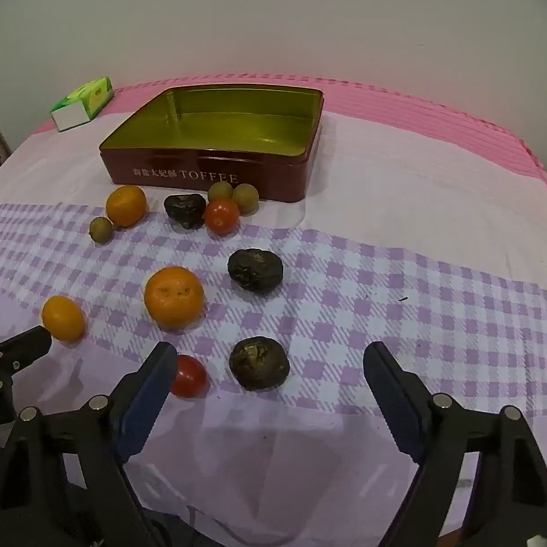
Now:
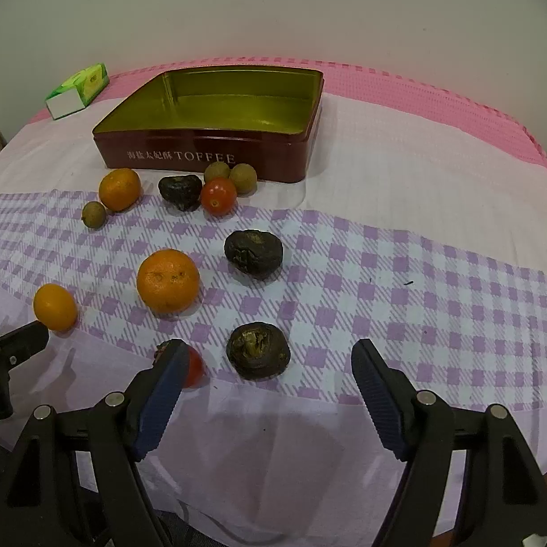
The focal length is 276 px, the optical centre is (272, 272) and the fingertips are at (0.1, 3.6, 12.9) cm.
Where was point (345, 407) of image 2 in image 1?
[342, 417]
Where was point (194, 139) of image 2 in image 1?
[198, 159]
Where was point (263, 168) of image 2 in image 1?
[264, 188]
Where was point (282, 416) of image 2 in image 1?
[281, 425]
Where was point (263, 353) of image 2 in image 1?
[263, 365]
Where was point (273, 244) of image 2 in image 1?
[274, 263]
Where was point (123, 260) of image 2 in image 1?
[130, 275]
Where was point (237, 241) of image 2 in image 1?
[239, 260]
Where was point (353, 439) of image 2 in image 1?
[350, 448]
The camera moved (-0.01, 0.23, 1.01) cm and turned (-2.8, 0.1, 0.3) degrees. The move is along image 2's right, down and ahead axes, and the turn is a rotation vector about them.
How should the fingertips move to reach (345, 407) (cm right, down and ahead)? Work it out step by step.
Match in image 1: (342, 417)
Lens distortion: too large to triangulate
Depth: about 14.6 cm
Right of the camera: about 4.4 cm
Down from the camera: about 8.1 cm
From the fingertips = (right, down, depth) - fingertips = (4.4, 8.1, 14.6) - (0.1, 3.6, 12.9) = (4.3, 4.5, 1.7) cm
Is that point where the fingertips would close? no
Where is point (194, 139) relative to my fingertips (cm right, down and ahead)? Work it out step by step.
Match in image 1: (198, 159)
Lens distortion: too large to triangulate
Depth: about 20.9 cm
Right of the camera: about -6.7 cm
Down from the camera: about -11.4 cm
From the fingertips = (right, down, depth) - fingertips = (-6.7, -11.4, 20.9) - (0.1, 3.6, 12.9) = (-6.8, -15.0, 8.0) cm
Is that point where the fingertips would close? no
